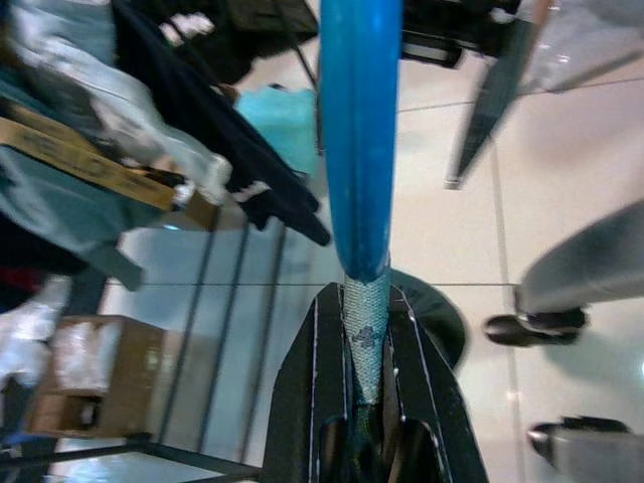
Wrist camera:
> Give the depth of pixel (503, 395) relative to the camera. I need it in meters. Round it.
Somewhere near 0.83 m.
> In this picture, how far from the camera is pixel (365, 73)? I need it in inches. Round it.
That's 2 in.
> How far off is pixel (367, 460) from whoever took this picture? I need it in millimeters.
Depth: 77 mm.
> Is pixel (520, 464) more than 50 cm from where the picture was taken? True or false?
True.
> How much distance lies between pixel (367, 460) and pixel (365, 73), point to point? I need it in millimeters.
About 68 mm, straight-line.
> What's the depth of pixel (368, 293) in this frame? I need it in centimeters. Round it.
8 cm from the camera.
